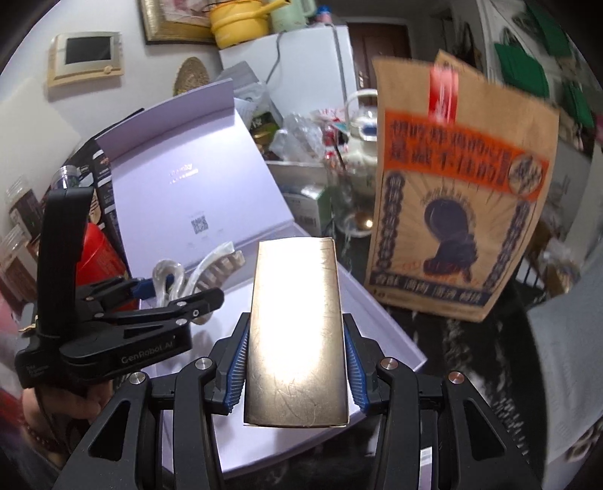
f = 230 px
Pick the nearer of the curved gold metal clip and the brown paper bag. Pretty sure it's the curved gold metal clip.
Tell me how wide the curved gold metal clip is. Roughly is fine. Around 4 cm, I'd say.
